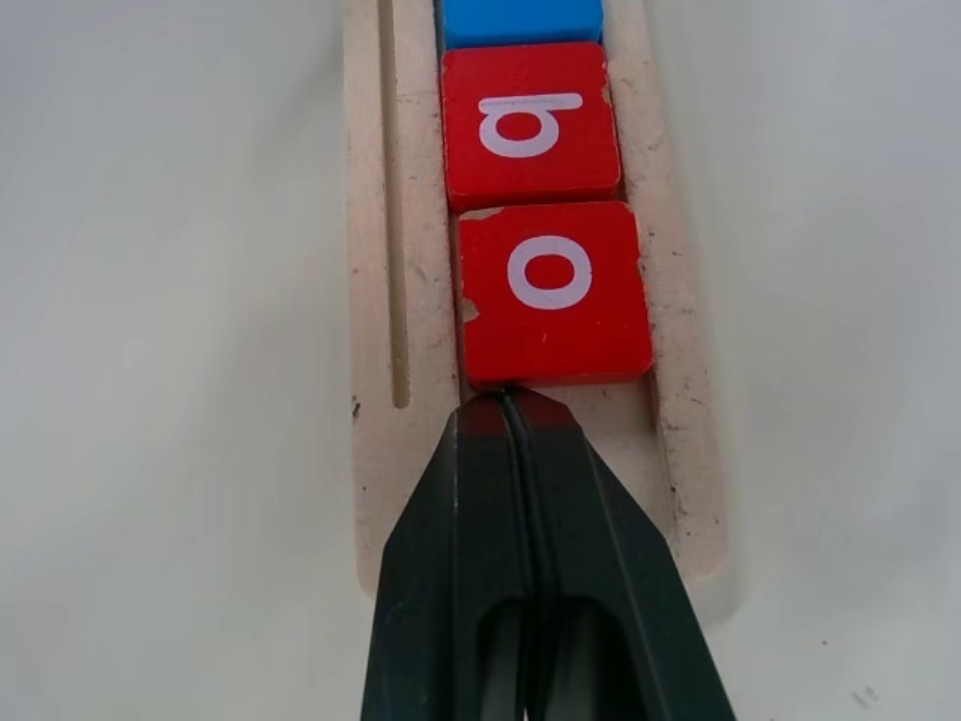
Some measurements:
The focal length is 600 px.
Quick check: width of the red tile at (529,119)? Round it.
Close to 3 cm.
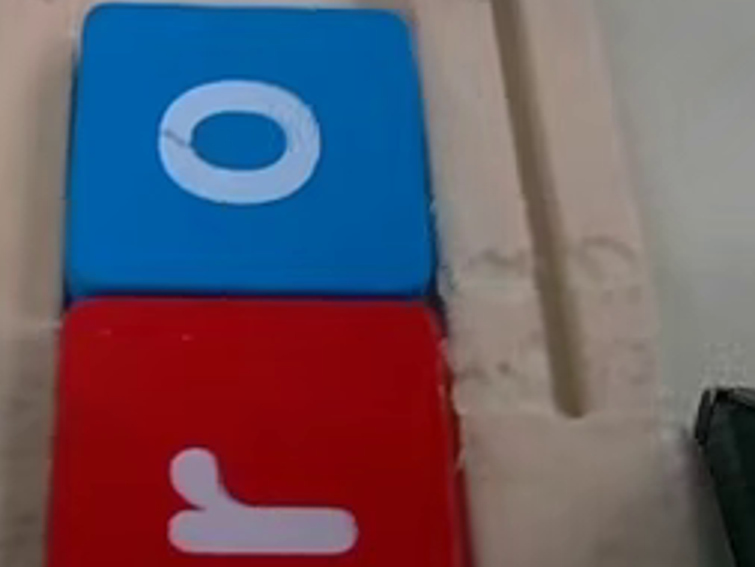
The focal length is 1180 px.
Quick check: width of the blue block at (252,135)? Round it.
Close to 3 cm.
